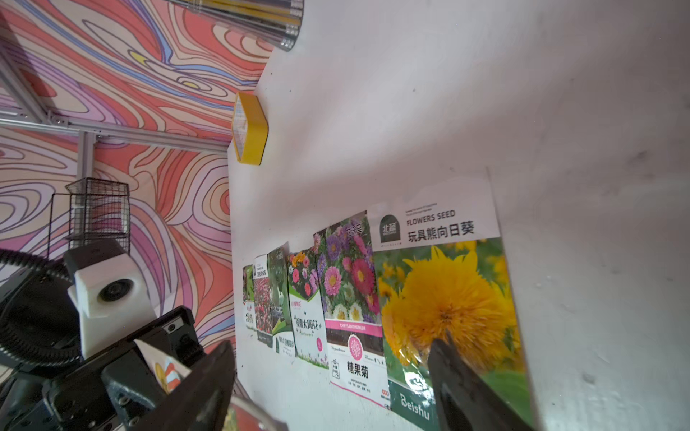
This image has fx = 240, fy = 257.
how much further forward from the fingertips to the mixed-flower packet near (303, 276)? 9.0 inches
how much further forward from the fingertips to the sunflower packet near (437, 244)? 3.7 inches
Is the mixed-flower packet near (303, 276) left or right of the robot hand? left
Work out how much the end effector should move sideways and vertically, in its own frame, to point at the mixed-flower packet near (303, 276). left by 1.9 inches; down by 6.0 inches
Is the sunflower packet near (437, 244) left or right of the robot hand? right
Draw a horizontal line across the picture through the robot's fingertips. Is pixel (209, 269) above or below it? above
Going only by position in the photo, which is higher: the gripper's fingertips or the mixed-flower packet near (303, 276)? the mixed-flower packet near (303, 276)
